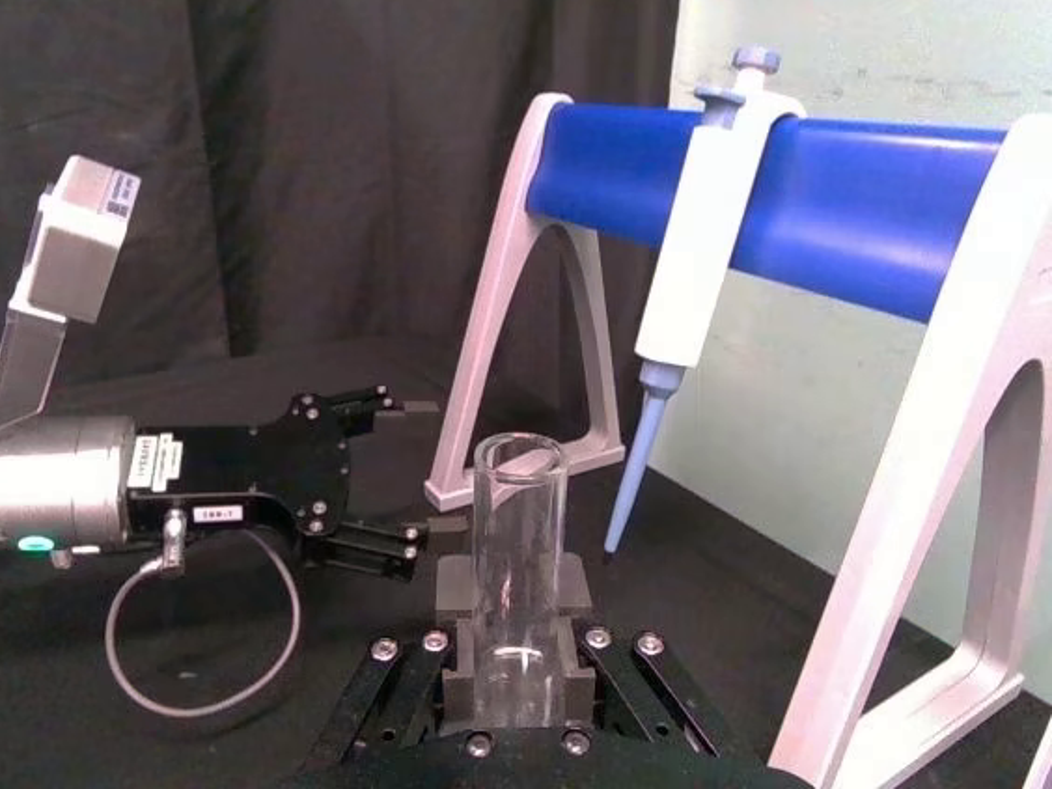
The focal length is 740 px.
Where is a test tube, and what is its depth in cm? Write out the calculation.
Location: (519, 480)
Edges: (474, 579), (556, 580)
Span in pixels = √((556 - 474)² + (580 - 579)²) = 82 px
Real span ≈ 1.6 cm
Distance from the camera = focal length · real span / span in pixels = 740 · 1.6 / 82 = 14.4 cm
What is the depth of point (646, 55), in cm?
77.8
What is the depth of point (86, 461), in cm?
30.7
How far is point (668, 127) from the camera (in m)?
0.372
